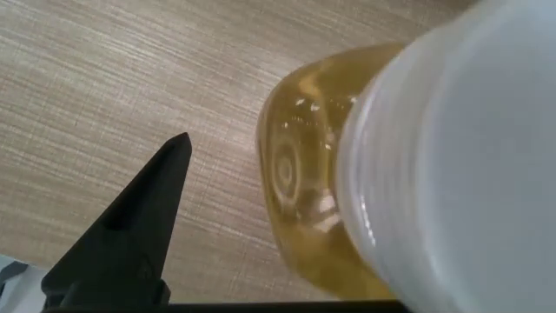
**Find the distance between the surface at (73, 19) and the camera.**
Close to 0.197 meters.

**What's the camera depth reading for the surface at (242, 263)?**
Roughly 0.191 meters.

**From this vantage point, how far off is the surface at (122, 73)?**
Somewhere near 0.196 meters.

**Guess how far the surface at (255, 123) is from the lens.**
0.200 meters from the camera.

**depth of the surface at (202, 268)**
It's roughly 0.188 meters from the lens.

